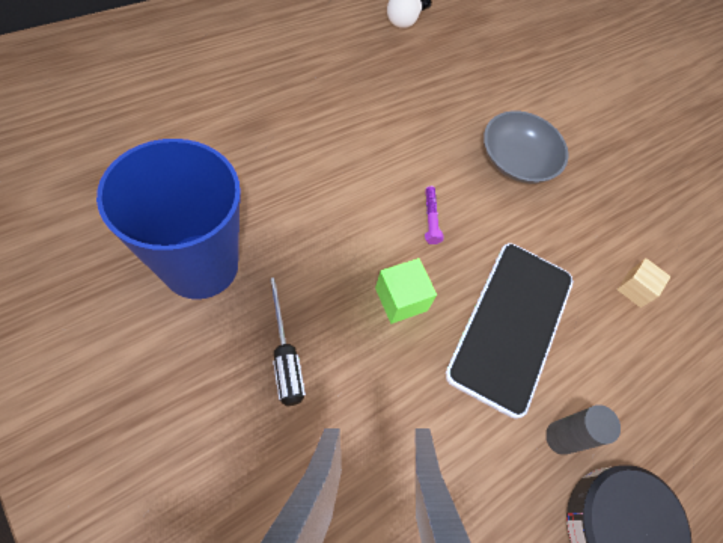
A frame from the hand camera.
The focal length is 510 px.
[INFO] viewer distance to the can near (625, 509): 14.0 inches.
[INFO] viewer distance to the phone near (511, 331): 17.2 inches.
[INFO] viewer distance to point (249, 219): 18.5 inches.
[INFO] viewer distance to the cube near (405, 290): 16.3 inches.
[INFO] viewer distance to the cup near (176, 210): 16.5 inches.
[INFO] viewer distance to the bolt near (433, 217): 18.7 inches.
